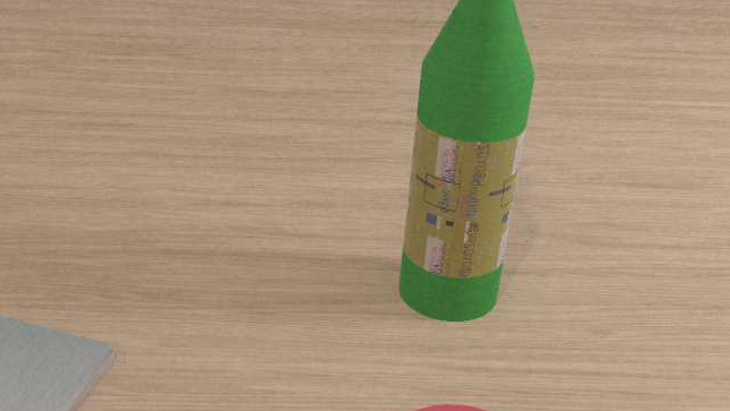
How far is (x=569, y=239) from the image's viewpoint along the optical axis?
861 millimetres

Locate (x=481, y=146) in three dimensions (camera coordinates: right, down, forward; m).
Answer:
(0.077, -0.039, 0.677)

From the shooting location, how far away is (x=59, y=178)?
0.89m

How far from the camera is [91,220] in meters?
0.84

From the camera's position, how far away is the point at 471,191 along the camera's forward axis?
0.69m

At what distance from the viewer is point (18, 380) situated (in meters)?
0.65

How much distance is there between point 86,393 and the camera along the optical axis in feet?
2.14

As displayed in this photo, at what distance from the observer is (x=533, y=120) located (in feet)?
3.46

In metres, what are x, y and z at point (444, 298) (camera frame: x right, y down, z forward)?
(0.058, 0.068, 0.742)

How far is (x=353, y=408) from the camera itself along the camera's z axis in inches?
26.18

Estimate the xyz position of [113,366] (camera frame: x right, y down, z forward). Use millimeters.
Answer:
(-172, 110, 683)

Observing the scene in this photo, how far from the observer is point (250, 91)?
1.07m
